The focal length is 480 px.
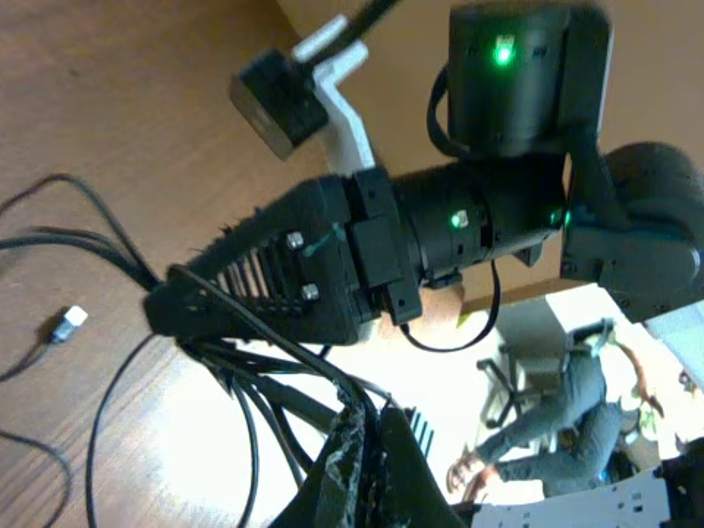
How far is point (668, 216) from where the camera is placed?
7.87 inches

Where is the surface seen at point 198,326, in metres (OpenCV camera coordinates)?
(-0.059, 0.024, 0.187)

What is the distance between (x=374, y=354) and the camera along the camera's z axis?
70.1cm

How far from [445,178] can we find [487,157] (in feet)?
0.072

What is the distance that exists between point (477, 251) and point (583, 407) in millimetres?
2553

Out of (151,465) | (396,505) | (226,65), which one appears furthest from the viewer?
(226,65)

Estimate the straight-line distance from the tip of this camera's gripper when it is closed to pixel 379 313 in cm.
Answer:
10.6

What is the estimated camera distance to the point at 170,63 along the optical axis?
1.915 ft

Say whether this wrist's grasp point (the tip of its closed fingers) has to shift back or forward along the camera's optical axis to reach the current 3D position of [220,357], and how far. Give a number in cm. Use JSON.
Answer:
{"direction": "forward", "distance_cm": 10.0}

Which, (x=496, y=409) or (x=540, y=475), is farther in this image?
(x=496, y=409)

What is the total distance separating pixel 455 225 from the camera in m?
0.219

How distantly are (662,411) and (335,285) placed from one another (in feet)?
9.621

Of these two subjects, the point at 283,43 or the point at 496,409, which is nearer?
the point at 283,43

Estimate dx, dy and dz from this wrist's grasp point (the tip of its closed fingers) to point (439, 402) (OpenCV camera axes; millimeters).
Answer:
(141, 198, 692)

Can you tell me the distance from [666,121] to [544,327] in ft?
8.275

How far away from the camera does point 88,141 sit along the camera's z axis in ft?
1.554

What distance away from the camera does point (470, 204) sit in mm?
222

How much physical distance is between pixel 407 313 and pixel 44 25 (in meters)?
0.496

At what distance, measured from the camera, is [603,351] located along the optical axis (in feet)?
8.533

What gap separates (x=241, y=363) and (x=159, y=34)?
539mm

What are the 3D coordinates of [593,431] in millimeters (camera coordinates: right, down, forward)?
(1232, 858, 2339)

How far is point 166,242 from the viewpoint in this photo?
1.648 ft

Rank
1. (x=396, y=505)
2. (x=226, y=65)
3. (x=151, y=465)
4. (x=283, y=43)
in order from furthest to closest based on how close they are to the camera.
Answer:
1. (x=283, y=43)
2. (x=226, y=65)
3. (x=151, y=465)
4. (x=396, y=505)

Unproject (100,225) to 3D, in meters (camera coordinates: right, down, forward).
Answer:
(-0.233, -0.036, 0.456)

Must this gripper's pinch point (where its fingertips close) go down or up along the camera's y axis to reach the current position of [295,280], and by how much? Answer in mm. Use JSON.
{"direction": "up", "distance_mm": 27}

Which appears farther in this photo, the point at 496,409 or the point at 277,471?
the point at 496,409

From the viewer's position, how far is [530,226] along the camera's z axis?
229 mm
